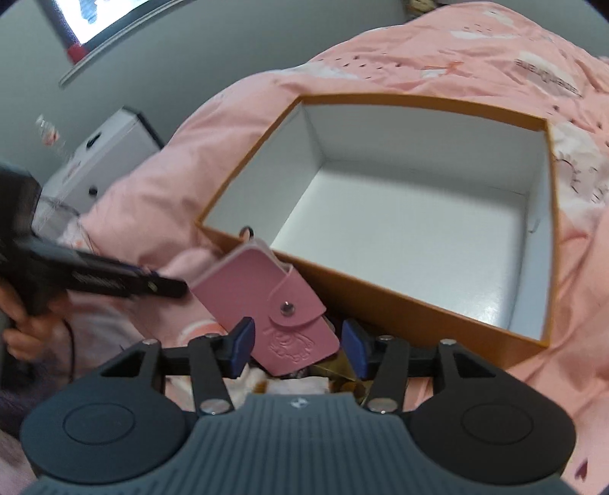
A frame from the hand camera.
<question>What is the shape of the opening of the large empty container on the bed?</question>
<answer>Roughly rectangular</answer>
<question>I'd like to know the distance between point (504, 180) and point (207, 390). In cm, please.</question>
<answer>I get 35.7 cm.</answer>
<question>I'd like the distance from the camera to the white cabinet at (110, 152). In cm, please.</question>
<answer>62.9 cm or so.</answer>
<question>What is the true 3D distance from point (264, 76) to the grey wall at (190, 46)? In cm, please.</question>
<answer>That's roughly 97.6 cm.</answer>
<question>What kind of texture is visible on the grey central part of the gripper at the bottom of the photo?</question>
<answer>It has a ribbed surface with parallel ridges.</answer>
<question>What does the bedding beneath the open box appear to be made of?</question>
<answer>Soft fabric</answer>
